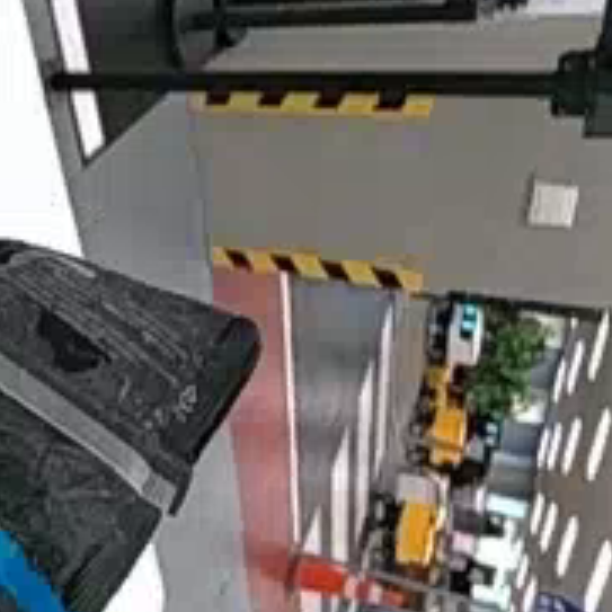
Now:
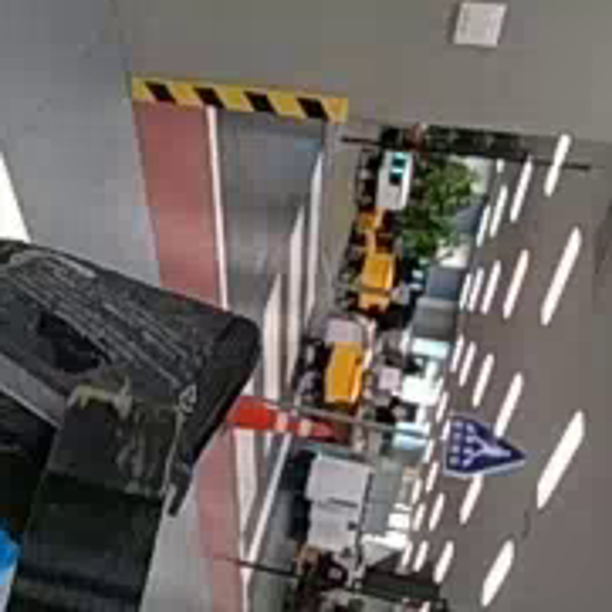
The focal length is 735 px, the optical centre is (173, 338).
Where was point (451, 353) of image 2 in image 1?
[530, 513]
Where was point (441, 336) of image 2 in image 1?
[518, 494]
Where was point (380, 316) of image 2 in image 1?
[453, 472]
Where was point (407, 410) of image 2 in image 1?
[484, 574]
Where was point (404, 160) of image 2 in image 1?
[474, 315]
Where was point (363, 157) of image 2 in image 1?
[433, 311]
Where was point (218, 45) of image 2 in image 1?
[294, 218]
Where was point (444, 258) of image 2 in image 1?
[519, 413]
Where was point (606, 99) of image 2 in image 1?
out of view
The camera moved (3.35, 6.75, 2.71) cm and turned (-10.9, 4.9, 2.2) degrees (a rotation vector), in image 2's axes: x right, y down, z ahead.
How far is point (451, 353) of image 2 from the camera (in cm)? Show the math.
Same point in image 1: (530, 513)
Lens distortion: small
With the camera's turn undone = (530, 513) rotated by (10.9, -4.9, -2.2) degrees = (451, 355)
Shift in y = 355 − 353 = 2 px, too small to triangulate
Depth ≈ 707.6 cm
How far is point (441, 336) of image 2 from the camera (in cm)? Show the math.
Same point in image 1: (518, 494)
Lens distortion: small
With the camera's turn undone = (518, 494) rotated by (10.9, -4.9, -2.2) degrees = (441, 338)
Shift in y = 338 − 336 = 2 px, too small to triangulate
Depth ≈ 708.1 cm
